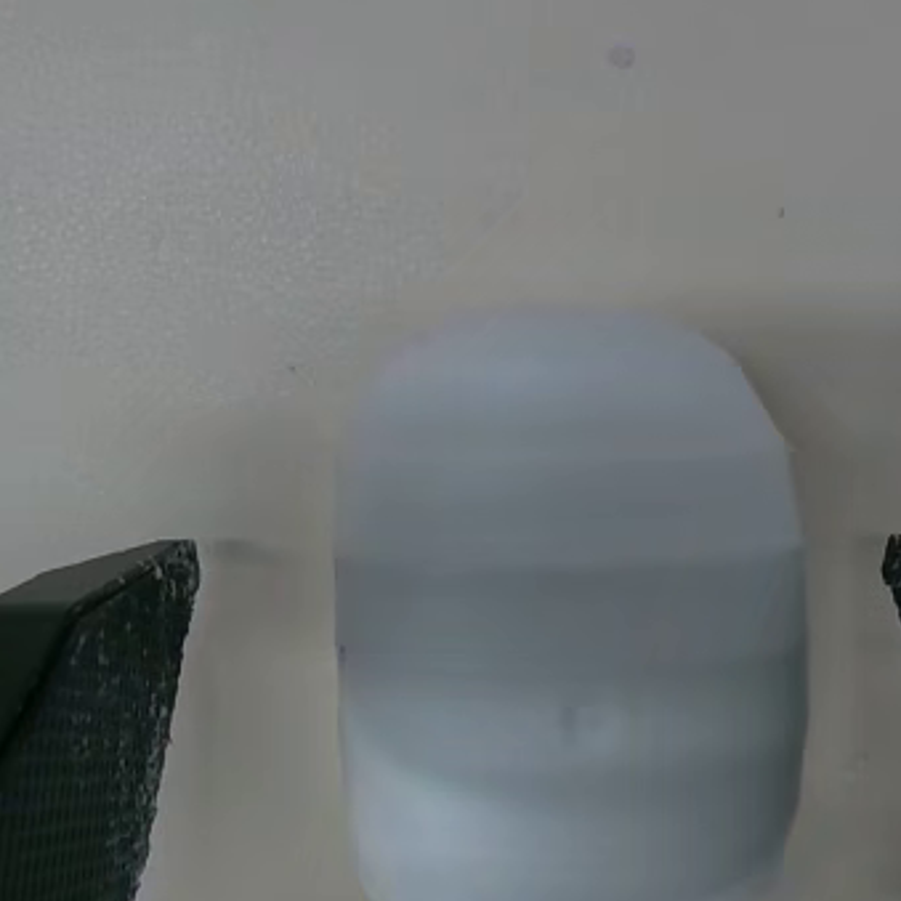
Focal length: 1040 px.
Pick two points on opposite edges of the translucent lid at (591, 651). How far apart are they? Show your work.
True size: about 4.3 cm
Opposite edges: (338, 651), (806, 651)
Size in pixels = 806 - 338 = 468 px
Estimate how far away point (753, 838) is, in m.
0.092
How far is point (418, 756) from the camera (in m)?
0.088
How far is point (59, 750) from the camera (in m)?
0.070
